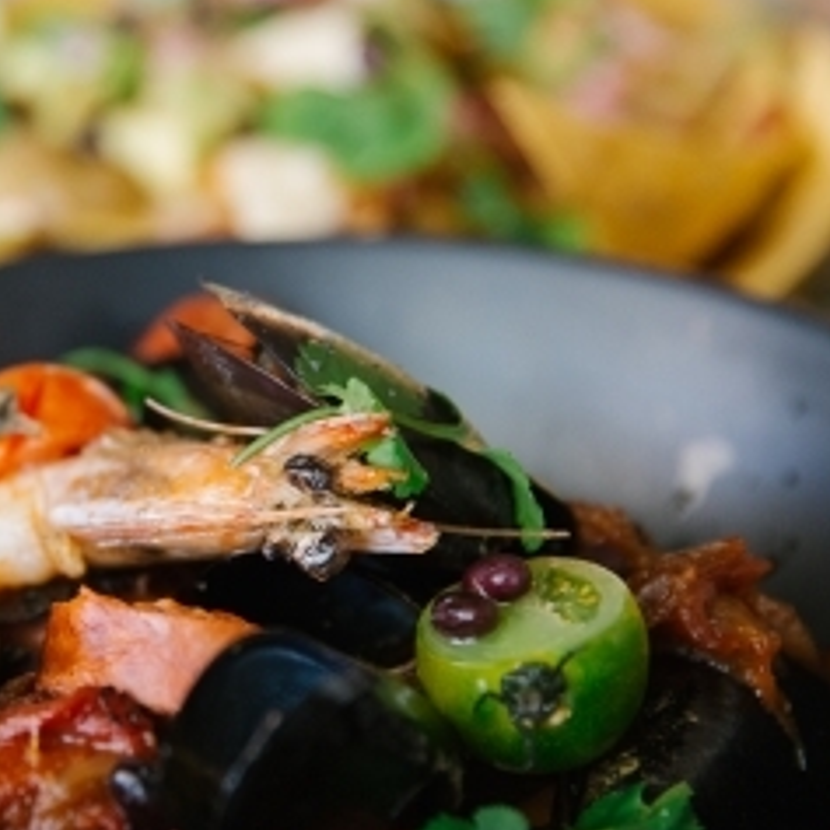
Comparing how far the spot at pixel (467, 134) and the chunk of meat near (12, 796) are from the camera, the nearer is the chunk of meat near (12, 796).
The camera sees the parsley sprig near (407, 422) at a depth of 393 mm.
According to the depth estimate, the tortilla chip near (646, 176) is 616 mm from the camera.
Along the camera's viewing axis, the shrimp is 405 mm out.
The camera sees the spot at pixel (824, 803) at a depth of 395 mm.
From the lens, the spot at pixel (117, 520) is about 410 mm away.
